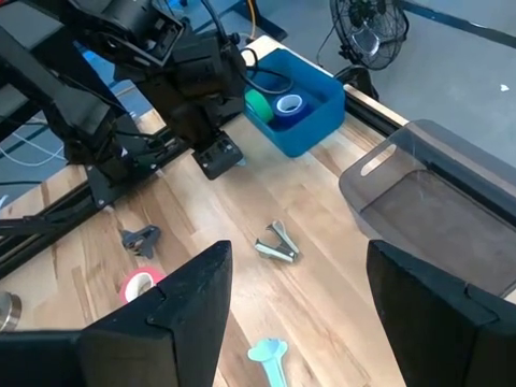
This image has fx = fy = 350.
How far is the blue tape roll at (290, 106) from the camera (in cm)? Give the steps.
Physical span ≈ 5.5 cm
Edges: (274, 114), (306, 105)
Span in the image = √((306 − 274)² + (114 − 105)²) = 33 px
Depth = focal length × physical span ÷ span in the image = 350 × 5.5 ÷ 33 = 58.3 cm
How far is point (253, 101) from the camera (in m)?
0.571
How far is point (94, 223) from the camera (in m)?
0.607
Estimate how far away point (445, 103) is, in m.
1.627
